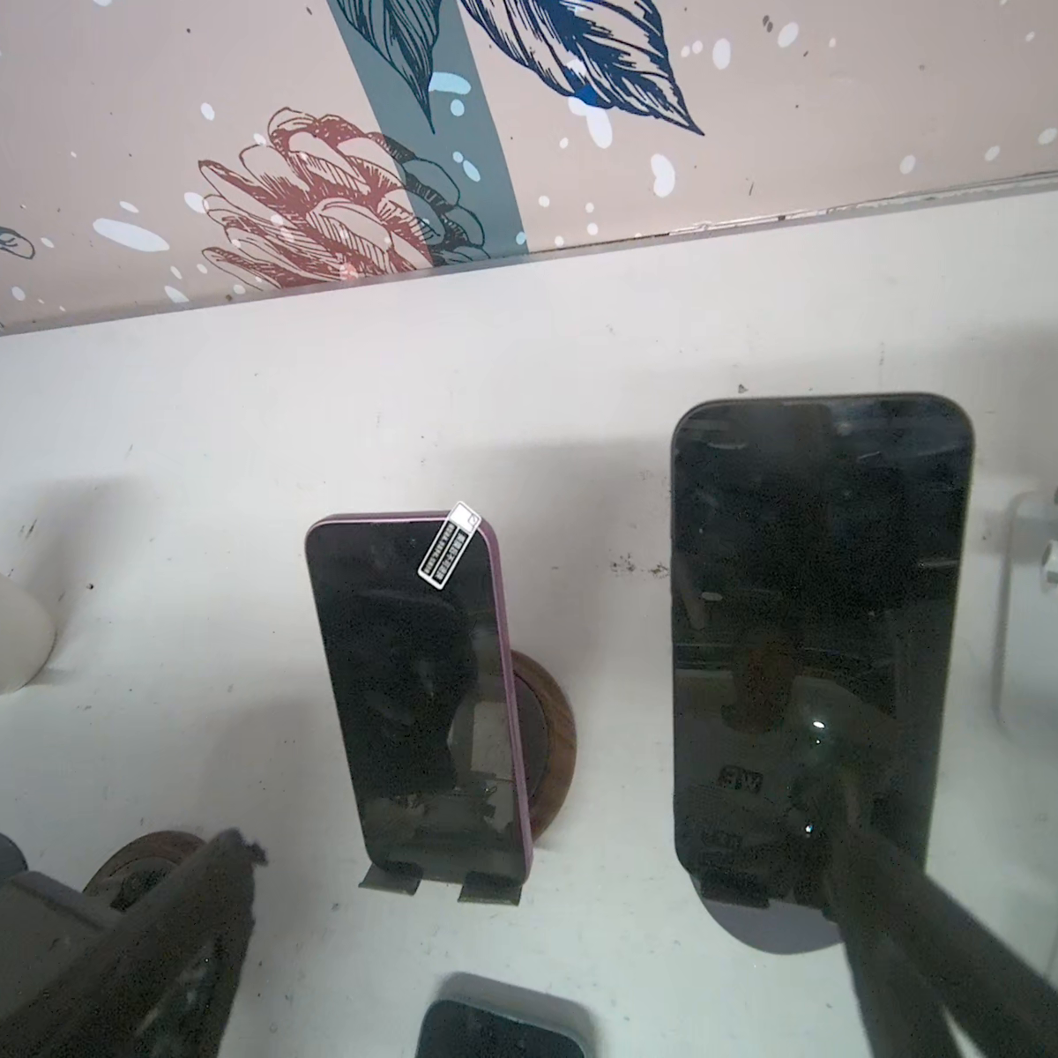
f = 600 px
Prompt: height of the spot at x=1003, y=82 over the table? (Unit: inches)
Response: 1.7 inches

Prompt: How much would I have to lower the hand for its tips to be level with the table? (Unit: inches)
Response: 7.4 inches

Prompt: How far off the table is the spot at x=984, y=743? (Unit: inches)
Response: 0.0 inches

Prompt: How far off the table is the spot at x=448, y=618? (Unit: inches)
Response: 4.4 inches

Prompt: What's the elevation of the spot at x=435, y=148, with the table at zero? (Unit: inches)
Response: 2.6 inches

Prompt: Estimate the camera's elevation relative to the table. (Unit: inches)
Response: 11.5 inches

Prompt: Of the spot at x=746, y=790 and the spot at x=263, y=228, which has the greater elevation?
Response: The spot at x=746, y=790

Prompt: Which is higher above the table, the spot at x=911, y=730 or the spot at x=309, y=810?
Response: The spot at x=911, y=730

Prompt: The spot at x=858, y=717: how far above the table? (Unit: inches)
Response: 4.3 inches

